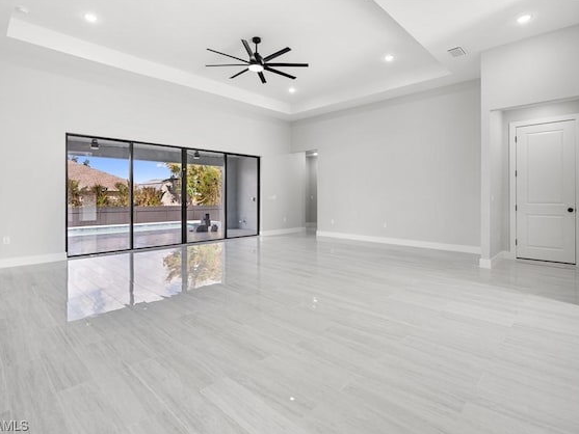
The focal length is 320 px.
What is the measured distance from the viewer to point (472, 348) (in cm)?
234

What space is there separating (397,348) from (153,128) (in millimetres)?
6450

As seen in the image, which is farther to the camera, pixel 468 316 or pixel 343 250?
pixel 343 250

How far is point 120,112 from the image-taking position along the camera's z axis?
6.37m

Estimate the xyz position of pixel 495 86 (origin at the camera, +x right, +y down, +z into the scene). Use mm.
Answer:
(3127, -1977, 4911)

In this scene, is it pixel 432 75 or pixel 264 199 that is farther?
pixel 264 199

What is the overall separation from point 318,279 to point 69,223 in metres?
4.79

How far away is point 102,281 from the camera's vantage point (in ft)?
13.7

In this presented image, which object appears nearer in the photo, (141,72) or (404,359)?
(404,359)

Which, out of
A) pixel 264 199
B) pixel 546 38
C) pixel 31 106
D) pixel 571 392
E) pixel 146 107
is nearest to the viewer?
pixel 571 392

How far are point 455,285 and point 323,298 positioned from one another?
70.2 inches

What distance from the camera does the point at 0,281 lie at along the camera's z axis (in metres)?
4.19

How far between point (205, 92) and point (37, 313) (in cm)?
529

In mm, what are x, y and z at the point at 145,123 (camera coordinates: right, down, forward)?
(-2997, -1950, 6714)

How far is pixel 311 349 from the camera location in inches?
91.6

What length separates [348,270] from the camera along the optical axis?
4.81 metres

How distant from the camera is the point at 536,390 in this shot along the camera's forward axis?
1818 millimetres

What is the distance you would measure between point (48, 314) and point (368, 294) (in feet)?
10.4

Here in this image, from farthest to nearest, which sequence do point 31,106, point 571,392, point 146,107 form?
point 146,107
point 31,106
point 571,392

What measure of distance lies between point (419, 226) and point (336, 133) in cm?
331

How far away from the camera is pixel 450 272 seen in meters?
4.70

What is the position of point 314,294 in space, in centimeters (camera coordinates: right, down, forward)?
(28, 87, 363)

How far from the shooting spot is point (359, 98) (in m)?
7.45
